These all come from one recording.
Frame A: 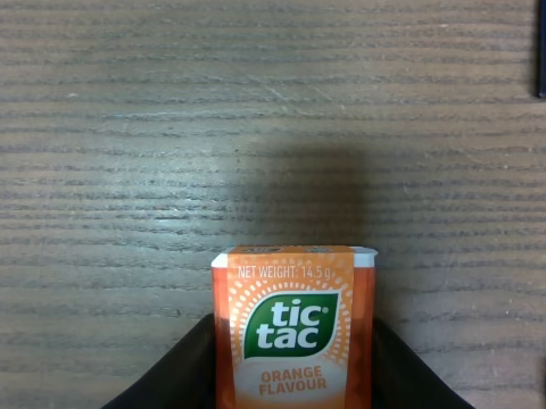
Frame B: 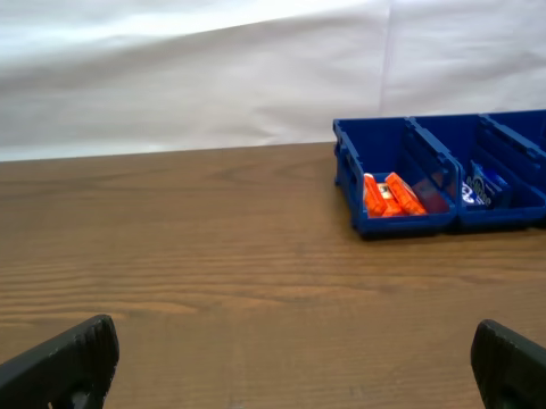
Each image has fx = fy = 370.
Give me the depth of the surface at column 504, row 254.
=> Seen from the camera, the surface at column 504, row 254 lies at a depth of 35.9 centimetres.
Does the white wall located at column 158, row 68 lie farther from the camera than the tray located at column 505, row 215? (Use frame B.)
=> Yes
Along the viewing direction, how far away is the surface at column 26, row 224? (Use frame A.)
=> The surface at column 26, row 224 has a depth from the camera of 9.8 centimetres.
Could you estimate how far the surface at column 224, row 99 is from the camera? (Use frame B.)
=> The surface at column 224, row 99 sits 57.1 centimetres from the camera.
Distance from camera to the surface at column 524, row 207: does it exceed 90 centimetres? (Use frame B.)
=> No
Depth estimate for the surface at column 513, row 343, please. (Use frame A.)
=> The image puts the surface at column 513, row 343 at a depth of 9.8 centimetres.
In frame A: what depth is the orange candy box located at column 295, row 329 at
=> Relative to the camera, the orange candy box located at column 295, row 329 sits at a depth of 7.1 centimetres.
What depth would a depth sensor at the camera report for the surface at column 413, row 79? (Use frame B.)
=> The surface at column 413, row 79 sits 56.7 centimetres from the camera.
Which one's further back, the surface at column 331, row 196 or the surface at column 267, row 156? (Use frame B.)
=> Comparing the surface at column 331, row 196 with the surface at column 267, row 156, the object at greater depth is the surface at column 267, row 156.
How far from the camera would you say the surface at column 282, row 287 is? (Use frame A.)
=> The surface at column 282, row 287 is at a depth of 7.1 centimetres.
